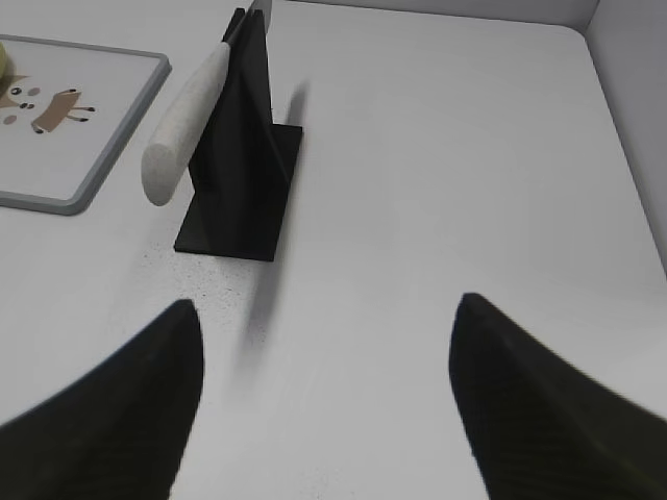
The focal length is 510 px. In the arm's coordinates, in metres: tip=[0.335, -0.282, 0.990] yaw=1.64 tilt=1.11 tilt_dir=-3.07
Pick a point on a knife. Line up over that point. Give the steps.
Knife: pixel (189, 114)
Going straight down, the gripper lands: below the picture
Offset right in the picture ≈ -0.073 m
Offset up in the picture ≈ 0.169 m
Picture right, in the arm's axes = (cos(yaw), sin(yaw)) = (cos(1.64), sin(1.64)) = (-0.069, 0.998)
Picture up, in the arm's axes = (-sin(yaw), cos(yaw)) = (-0.998, -0.069)
Move = offset right * picture right + offset up * picture up = -0.073 * (-0.069, 0.998) + 0.169 * (-0.998, -0.069) = (-0.164, -0.085) m
Target = tip + move = (0.335, -0.282) + (-0.164, -0.085) = (0.171, -0.367) m
Length of the move = sqrt((-0.164)^2 + (-0.085)^2) = 0.185 m
Lined up already (within 0.02 m)? 0.185 >= 0.02, so no
